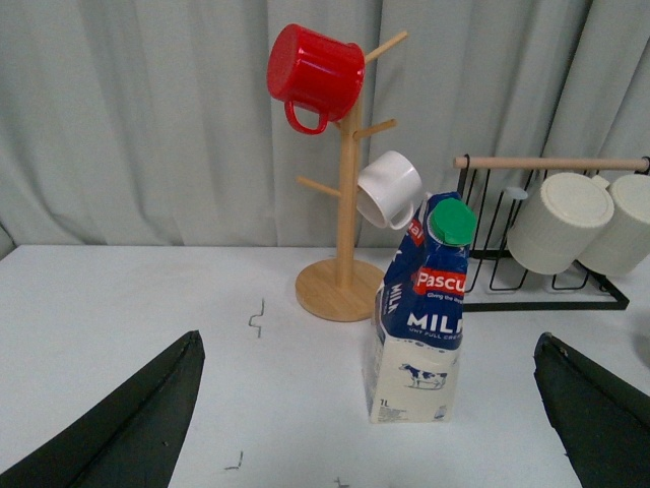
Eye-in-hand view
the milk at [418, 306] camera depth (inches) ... 11.4
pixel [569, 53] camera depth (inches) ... 18.9
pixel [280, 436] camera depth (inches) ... 14.3
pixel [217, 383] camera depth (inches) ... 16.2
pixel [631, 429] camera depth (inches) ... 2.8
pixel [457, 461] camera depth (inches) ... 13.6
